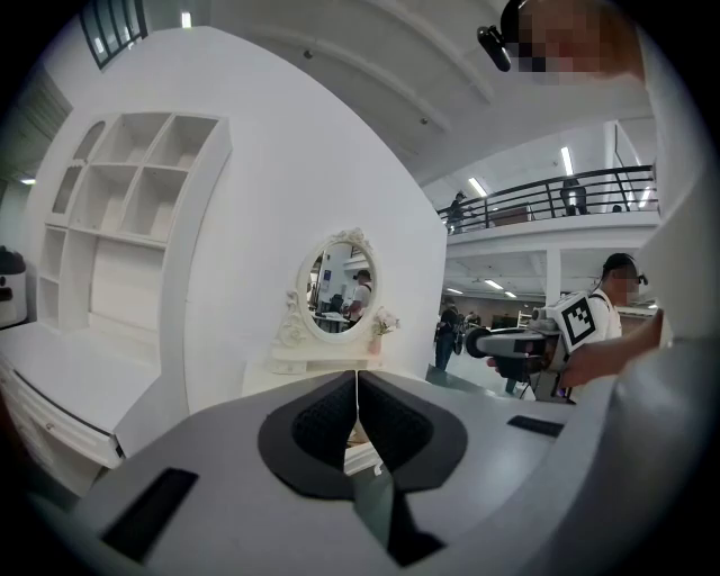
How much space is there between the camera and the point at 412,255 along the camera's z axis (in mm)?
1343

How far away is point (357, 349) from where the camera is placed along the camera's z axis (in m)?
1.08

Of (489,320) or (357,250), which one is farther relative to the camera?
(489,320)

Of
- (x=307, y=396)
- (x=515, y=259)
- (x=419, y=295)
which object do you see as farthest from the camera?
(x=515, y=259)

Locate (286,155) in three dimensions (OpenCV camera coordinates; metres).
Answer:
(-0.432, -0.807, 0.826)

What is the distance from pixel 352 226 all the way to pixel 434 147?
4.73m

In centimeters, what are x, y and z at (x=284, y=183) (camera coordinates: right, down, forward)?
(-42.4, -60.5, 83.9)

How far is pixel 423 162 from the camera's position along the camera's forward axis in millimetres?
4120

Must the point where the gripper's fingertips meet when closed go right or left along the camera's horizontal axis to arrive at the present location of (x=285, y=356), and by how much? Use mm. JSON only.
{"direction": "left", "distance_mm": 369}

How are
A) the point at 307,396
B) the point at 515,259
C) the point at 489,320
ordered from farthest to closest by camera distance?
the point at 489,320 > the point at 515,259 > the point at 307,396

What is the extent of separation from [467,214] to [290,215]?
4433 mm

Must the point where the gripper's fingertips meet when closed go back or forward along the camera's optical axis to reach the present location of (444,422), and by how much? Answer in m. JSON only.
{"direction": "back", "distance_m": 0.059}

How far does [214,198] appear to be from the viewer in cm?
66.9

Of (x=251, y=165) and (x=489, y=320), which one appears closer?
(x=251, y=165)

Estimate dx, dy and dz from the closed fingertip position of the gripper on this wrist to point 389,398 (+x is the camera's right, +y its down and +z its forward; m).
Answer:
(0.008, 0.001, -0.034)

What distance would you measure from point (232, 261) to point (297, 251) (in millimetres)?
348

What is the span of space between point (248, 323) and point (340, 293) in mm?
554

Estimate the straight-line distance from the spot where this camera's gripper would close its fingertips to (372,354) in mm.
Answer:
1030

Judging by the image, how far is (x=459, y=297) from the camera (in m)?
6.03

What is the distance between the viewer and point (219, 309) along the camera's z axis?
72.1 cm

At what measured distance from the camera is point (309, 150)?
89.1cm

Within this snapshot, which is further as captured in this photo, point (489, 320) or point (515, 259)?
point (489, 320)

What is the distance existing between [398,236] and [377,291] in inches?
18.99

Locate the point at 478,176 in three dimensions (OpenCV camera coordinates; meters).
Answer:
(3.332, -3.139, 3.605)

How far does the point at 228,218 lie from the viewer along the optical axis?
0.72 metres

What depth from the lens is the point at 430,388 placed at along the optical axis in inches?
3.10

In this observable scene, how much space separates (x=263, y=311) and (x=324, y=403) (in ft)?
2.95
